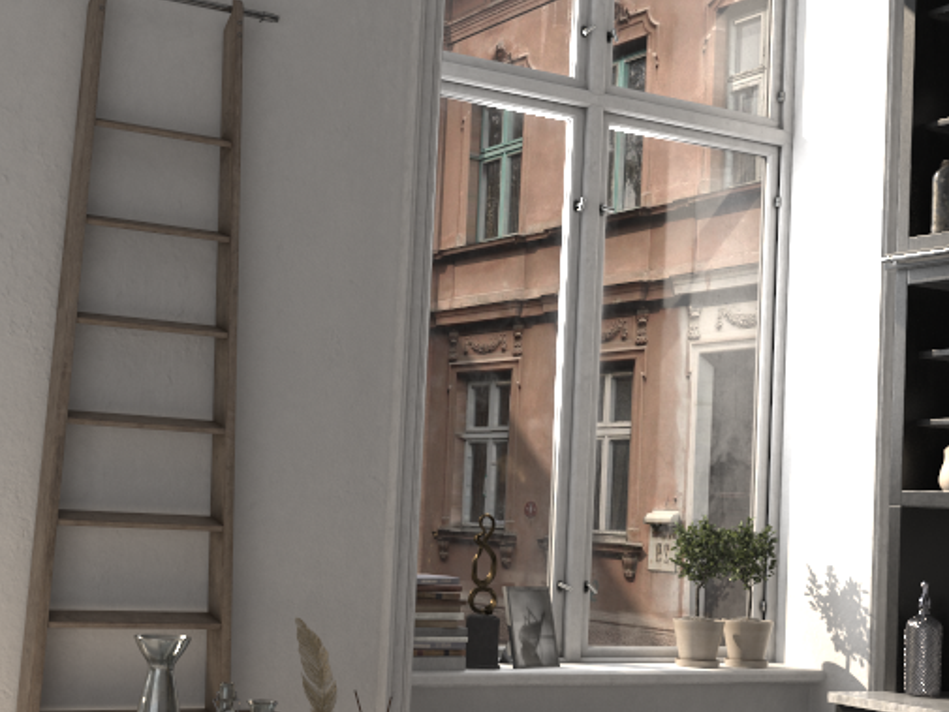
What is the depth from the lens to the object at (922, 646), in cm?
513.7
